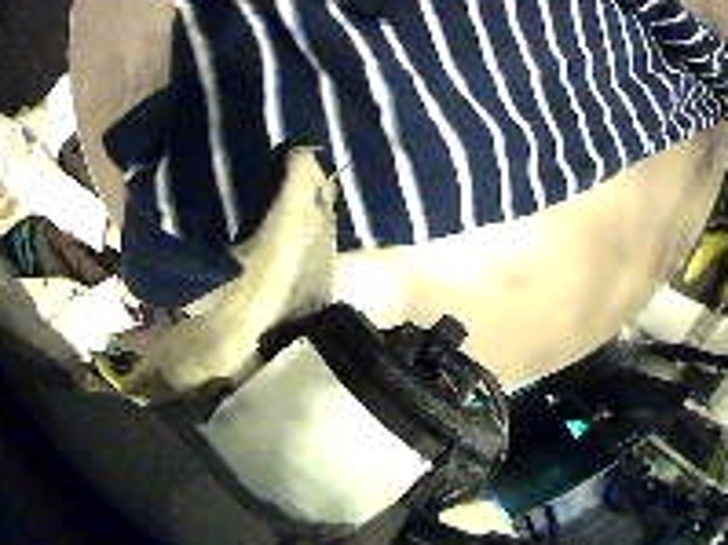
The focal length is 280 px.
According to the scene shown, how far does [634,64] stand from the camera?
11.4cm

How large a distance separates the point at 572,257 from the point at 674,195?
19.1cm

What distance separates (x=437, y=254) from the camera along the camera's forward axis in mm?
198

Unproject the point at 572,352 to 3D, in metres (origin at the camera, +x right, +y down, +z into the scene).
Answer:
(0.239, 0.128, 0.305)

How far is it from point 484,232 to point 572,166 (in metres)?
0.09

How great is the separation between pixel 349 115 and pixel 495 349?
248mm

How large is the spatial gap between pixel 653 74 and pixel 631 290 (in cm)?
26.9

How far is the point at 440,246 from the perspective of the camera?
0.19 meters

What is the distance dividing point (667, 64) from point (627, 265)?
0.784 ft

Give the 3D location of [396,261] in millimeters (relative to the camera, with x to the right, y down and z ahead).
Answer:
(22, -7, 199)

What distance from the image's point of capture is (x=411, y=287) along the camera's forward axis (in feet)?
0.70

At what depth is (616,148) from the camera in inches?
6.22

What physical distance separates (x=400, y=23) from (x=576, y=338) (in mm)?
372

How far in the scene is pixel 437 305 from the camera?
22.5 centimetres

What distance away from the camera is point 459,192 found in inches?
6.73

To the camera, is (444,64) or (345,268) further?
(345,268)

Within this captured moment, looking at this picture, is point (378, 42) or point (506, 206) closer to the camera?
point (378, 42)

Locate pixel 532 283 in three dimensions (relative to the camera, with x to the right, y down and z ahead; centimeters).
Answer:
(14.2, 2.0, 22.6)

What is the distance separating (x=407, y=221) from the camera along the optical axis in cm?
17.8

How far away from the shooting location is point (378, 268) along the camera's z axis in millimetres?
201

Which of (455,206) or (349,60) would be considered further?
(455,206)
